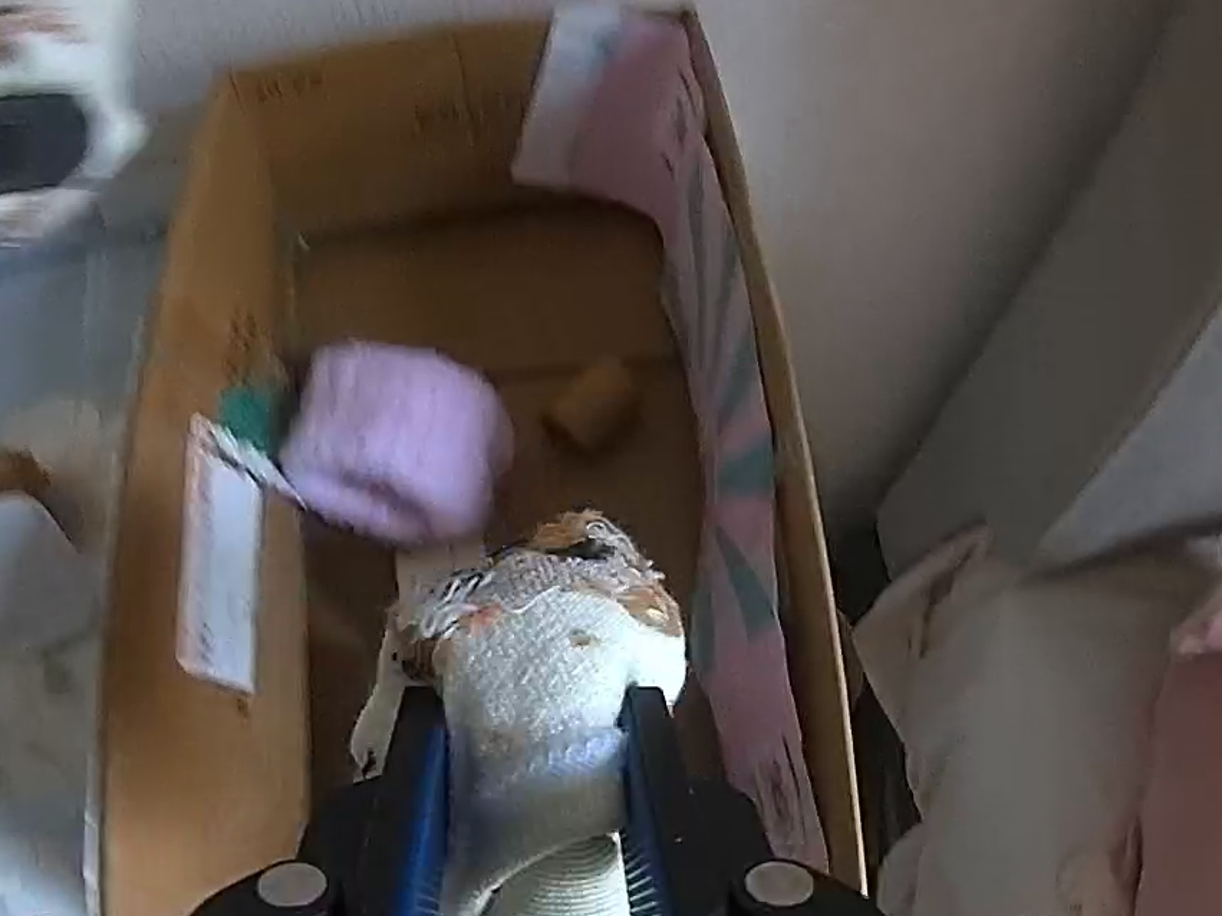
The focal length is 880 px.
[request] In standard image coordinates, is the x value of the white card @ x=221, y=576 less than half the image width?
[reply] yes
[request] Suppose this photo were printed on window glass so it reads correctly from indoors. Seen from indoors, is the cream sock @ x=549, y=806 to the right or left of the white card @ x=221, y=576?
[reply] right
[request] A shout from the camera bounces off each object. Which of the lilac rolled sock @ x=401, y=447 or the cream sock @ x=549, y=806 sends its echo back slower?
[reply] the lilac rolled sock
